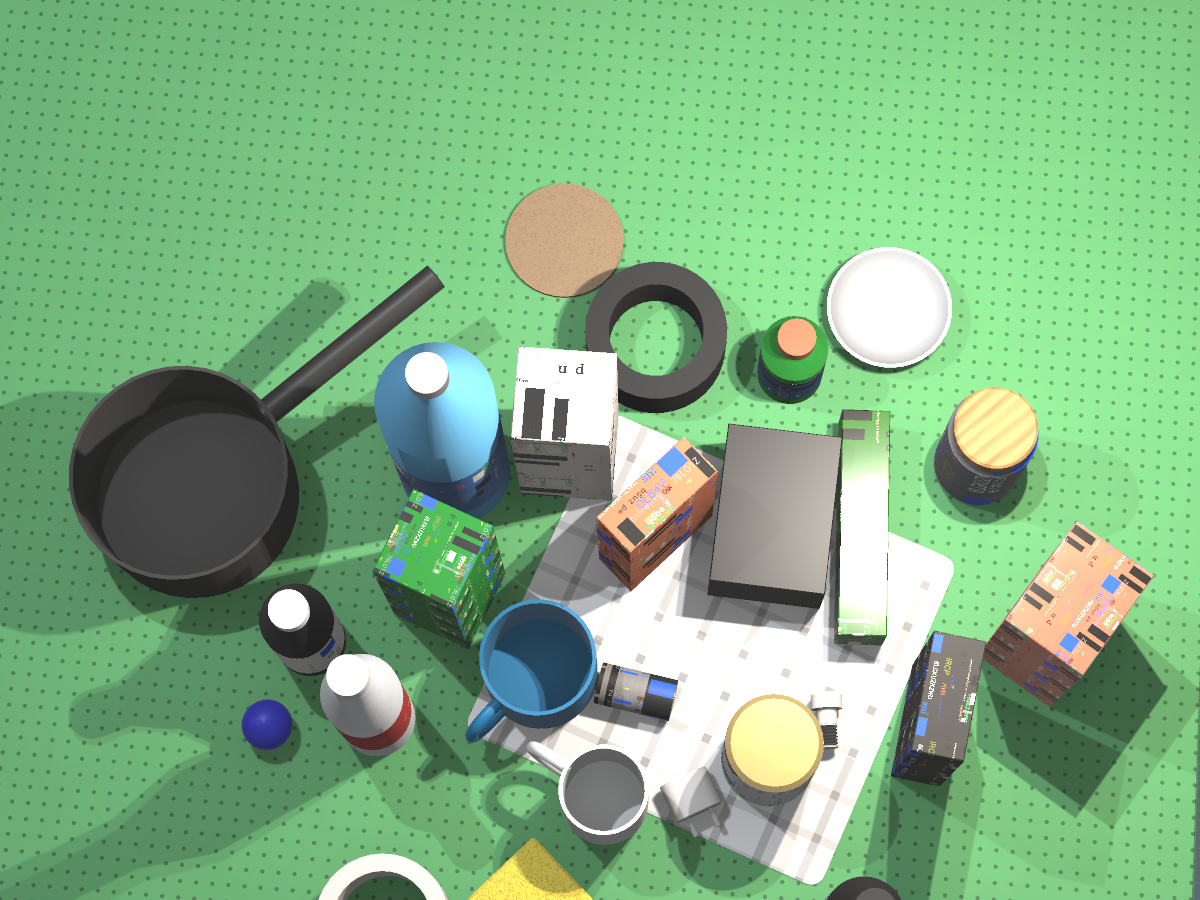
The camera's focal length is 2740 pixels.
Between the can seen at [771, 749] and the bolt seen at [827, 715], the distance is 0.4 feet.
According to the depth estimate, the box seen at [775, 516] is 7.0 feet from the camera.
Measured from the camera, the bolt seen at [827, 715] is 7.0 feet away.
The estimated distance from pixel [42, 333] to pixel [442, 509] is 1.4 feet.
